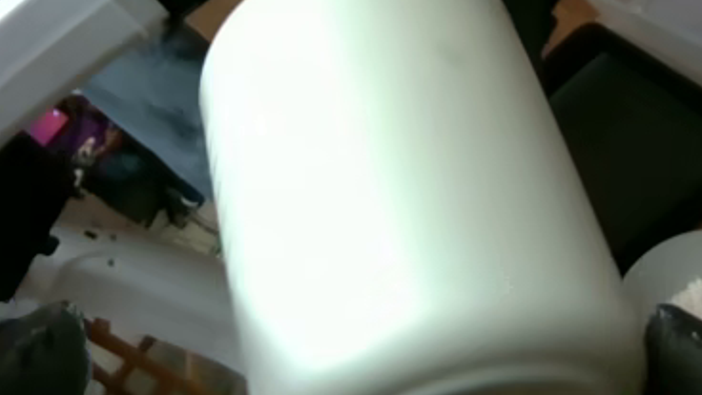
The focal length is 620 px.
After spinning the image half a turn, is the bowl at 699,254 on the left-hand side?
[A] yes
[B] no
A

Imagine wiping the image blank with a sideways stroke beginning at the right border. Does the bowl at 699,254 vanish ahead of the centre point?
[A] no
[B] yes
B

